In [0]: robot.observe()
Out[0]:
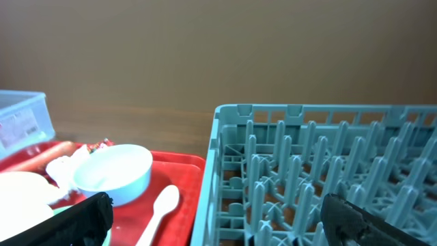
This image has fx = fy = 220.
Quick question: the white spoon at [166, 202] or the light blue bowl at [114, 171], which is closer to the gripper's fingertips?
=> white spoon
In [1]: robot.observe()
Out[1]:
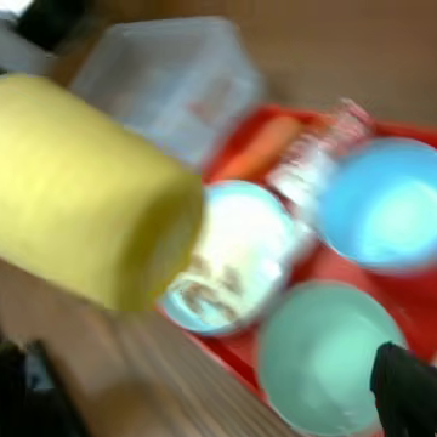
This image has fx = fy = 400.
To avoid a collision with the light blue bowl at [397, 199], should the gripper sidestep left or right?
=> left
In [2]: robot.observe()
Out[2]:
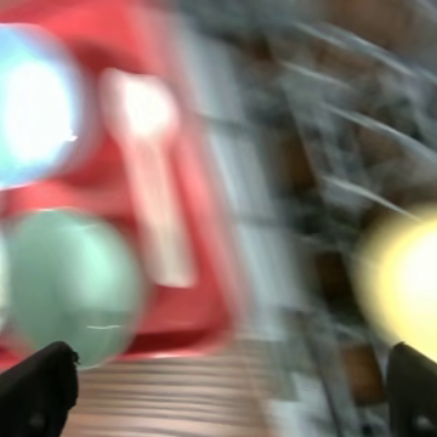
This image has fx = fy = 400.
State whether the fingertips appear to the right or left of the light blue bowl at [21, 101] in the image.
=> right
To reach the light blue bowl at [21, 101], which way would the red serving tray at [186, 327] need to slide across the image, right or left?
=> left
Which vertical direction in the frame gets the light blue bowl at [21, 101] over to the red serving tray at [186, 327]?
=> down
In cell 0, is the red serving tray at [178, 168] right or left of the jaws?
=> left
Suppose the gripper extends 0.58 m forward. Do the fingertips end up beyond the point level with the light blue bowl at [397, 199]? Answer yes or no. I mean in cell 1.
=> yes
